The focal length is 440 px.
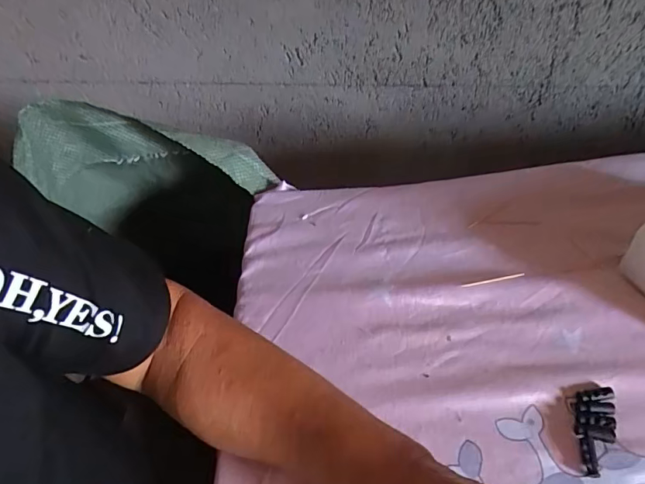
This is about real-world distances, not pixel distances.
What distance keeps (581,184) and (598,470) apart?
0.301 m

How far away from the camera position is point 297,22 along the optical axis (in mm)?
668

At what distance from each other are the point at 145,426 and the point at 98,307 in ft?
0.553

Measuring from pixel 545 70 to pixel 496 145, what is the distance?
0.149 meters

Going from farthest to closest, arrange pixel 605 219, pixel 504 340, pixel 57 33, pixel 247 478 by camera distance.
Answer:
pixel 57 33
pixel 605 219
pixel 504 340
pixel 247 478

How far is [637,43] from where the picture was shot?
66.2 centimetres

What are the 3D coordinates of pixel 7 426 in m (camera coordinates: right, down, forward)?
(-0.149, 0.087, 0.209)

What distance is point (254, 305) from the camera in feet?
1.343

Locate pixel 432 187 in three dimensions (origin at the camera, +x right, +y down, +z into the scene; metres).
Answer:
(0.123, -0.062, 0.498)

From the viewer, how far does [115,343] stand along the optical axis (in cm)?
28.0

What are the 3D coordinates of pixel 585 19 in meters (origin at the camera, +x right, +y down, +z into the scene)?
(0.383, -0.325, 0.644)

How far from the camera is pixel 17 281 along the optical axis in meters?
0.219

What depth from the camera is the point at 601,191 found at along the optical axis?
1.560 feet

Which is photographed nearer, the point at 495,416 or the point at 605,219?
the point at 495,416

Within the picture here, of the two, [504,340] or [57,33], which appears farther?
[57,33]

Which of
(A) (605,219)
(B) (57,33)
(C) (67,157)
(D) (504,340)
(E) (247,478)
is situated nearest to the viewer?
(E) (247,478)

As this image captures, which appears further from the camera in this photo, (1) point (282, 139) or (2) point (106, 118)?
(1) point (282, 139)

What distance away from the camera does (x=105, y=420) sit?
14.68 inches

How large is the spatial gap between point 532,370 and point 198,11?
2.167 feet

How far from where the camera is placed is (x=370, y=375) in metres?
0.357

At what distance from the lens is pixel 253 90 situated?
2.489 feet

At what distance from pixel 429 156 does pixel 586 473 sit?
0.632 meters

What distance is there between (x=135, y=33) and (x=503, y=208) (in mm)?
619
